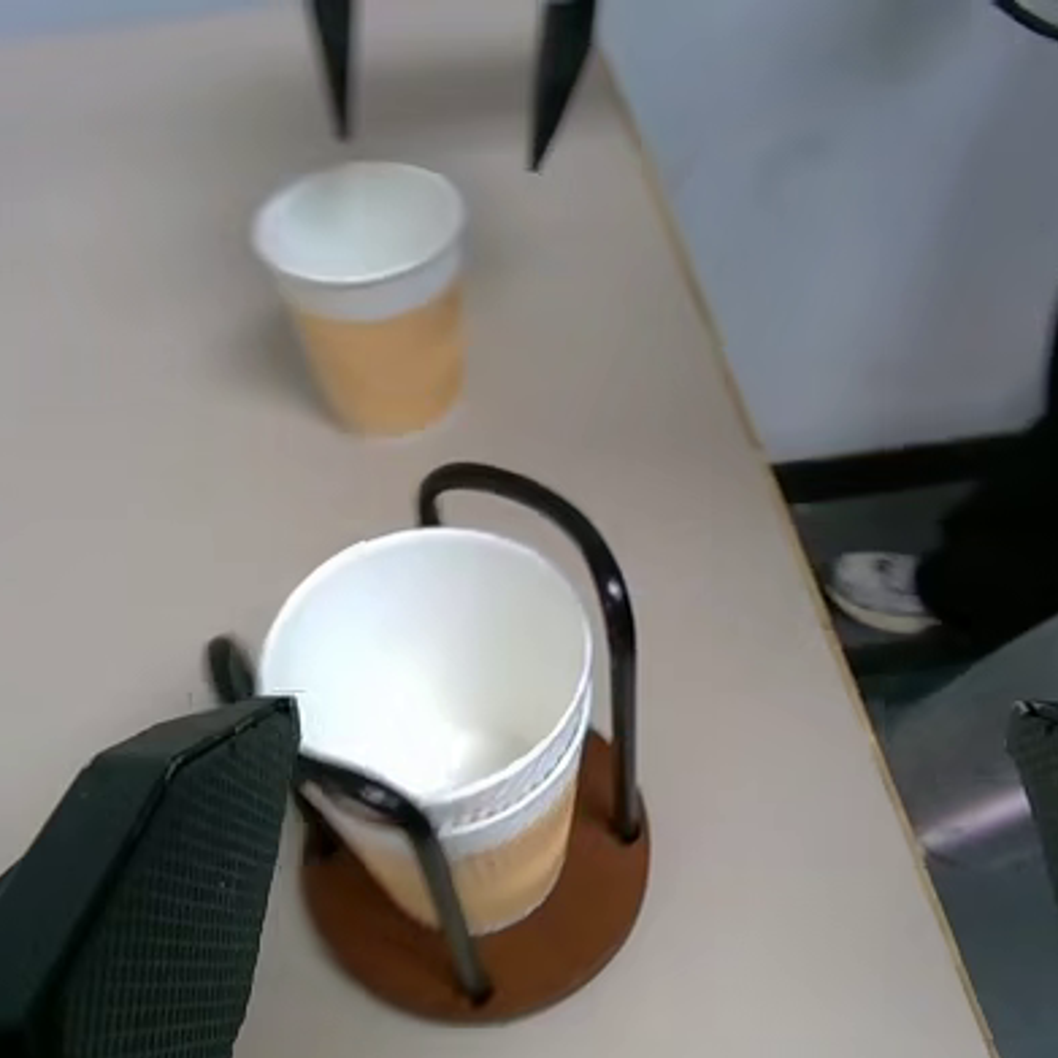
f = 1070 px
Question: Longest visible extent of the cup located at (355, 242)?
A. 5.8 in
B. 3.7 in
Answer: B. 3.7 in

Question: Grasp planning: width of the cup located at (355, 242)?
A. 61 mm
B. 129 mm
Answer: A. 61 mm

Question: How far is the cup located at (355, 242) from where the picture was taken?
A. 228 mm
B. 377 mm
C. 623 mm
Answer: B. 377 mm

